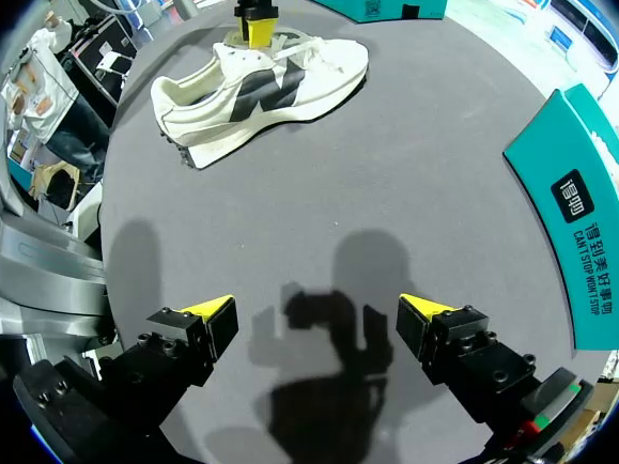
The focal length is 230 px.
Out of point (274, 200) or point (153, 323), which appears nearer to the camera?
point (153, 323)

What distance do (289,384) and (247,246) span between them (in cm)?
15.0

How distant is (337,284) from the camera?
0.688 ft

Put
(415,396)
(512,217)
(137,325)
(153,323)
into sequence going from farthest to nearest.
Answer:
(137,325)
(512,217)
(415,396)
(153,323)

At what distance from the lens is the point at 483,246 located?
19.7 centimetres

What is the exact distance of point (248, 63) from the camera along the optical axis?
17.5 centimetres

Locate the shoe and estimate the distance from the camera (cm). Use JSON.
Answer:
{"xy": [260, 84], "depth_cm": 20.0}

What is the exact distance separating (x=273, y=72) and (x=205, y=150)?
0.123m

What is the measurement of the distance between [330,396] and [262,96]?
1.048 feet

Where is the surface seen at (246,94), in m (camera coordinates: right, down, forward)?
(-0.068, -0.144, 0.201)

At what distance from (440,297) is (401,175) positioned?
13.7 cm

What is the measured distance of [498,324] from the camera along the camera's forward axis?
0.171 meters

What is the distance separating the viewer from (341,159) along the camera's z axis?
0.797 feet

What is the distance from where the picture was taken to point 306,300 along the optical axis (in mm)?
209

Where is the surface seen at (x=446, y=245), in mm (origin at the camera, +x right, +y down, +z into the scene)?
(141, 16, 204)

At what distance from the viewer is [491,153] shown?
221 millimetres

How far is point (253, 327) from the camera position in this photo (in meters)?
0.208

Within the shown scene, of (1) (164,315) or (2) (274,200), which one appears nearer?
(1) (164,315)
